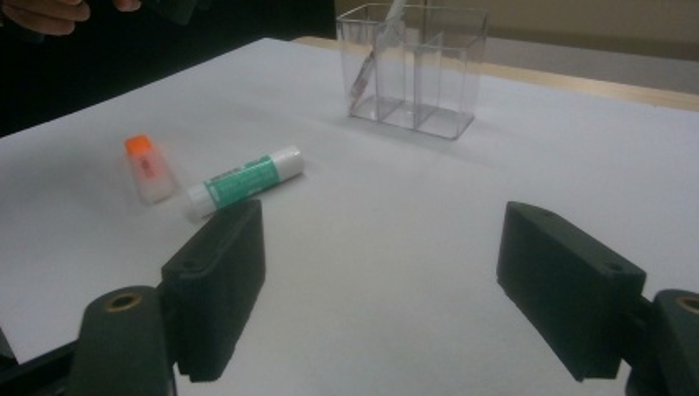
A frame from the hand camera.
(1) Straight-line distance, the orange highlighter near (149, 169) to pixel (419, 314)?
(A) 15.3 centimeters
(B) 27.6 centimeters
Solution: B
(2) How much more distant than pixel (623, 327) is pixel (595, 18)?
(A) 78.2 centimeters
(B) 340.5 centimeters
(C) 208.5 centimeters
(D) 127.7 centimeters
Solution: D
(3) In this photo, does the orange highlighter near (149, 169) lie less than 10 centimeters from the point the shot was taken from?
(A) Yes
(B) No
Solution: B
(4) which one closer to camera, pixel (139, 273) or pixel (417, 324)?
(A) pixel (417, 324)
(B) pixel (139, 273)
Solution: A
